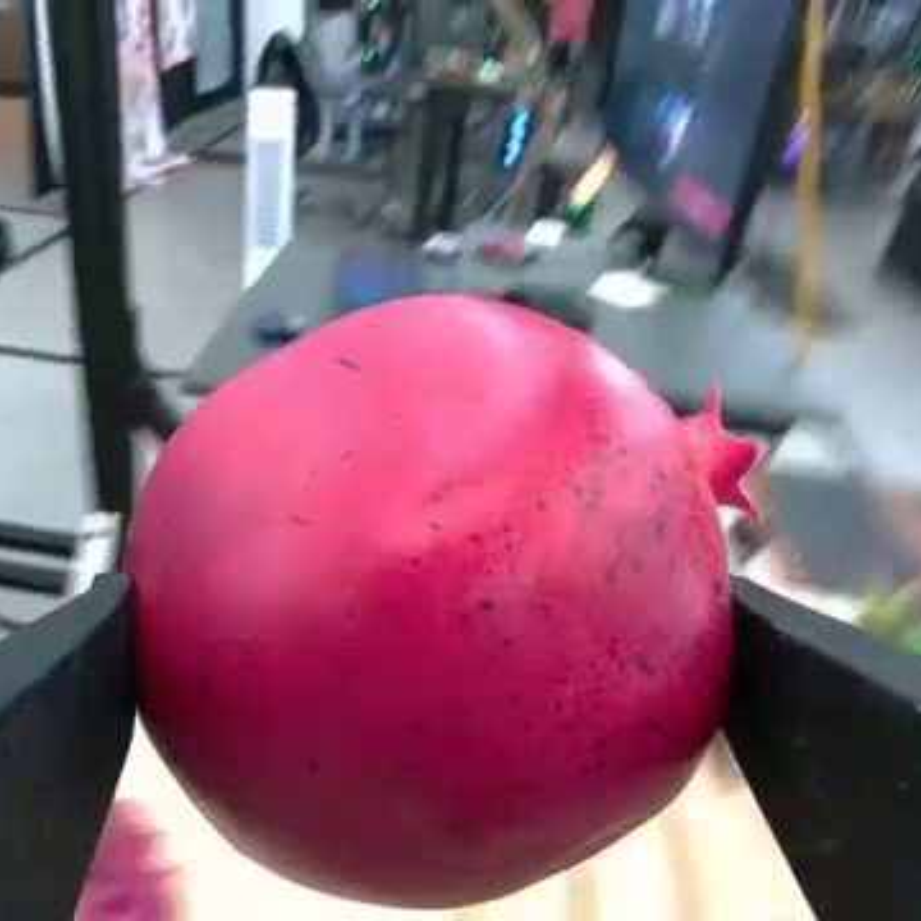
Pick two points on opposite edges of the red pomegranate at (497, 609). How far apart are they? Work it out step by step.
True size: about 7.0 cm
Opposite edges: (127, 563), (729, 639)
Size in the image = sqrt((729 - 127)^2 + (639 - 563)^2) = 607 px
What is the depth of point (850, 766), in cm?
7.9
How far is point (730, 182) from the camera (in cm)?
84.6
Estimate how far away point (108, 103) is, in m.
0.527
